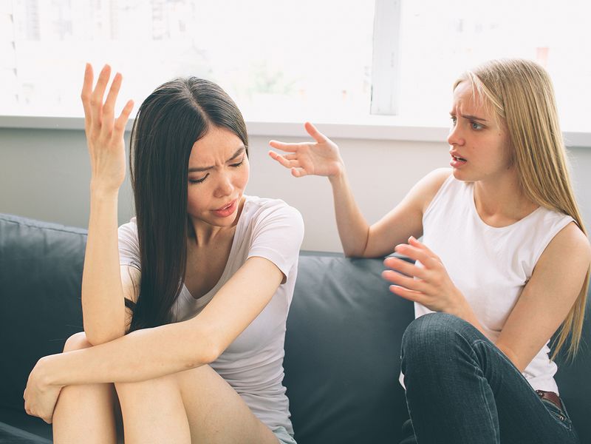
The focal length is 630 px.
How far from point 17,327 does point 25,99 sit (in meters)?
1.09

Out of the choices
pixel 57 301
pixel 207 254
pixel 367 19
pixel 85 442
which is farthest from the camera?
pixel 367 19

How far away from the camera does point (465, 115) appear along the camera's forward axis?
53.1 inches

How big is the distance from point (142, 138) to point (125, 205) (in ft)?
3.01

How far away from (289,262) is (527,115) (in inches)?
22.8

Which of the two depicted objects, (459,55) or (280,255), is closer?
(280,255)

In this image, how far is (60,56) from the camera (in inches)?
95.3

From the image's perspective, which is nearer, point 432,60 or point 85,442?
point 85,442

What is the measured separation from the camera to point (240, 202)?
146 centimetres

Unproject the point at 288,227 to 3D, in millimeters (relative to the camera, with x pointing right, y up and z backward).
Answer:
(-15, -12, -1331)

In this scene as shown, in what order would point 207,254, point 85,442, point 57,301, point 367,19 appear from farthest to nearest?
point 367,19 > point 57,301 > point 207,254 > point 85,442

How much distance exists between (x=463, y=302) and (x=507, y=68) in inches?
19.6

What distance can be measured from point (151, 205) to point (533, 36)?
130 cm

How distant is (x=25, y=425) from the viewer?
164cm

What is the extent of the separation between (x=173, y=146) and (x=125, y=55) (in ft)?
4.04

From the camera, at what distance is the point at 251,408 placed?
1.40 meters

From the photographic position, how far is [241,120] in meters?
1.35

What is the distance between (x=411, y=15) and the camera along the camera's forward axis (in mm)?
2006

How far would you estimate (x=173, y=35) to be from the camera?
2.26 m

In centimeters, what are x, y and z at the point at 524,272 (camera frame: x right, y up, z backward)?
(49, -11, -133)

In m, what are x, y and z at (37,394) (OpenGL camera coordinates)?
(-0.49, -0.33, -1.19)

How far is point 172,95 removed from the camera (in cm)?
128

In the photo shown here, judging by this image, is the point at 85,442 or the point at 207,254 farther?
the point at 207,254
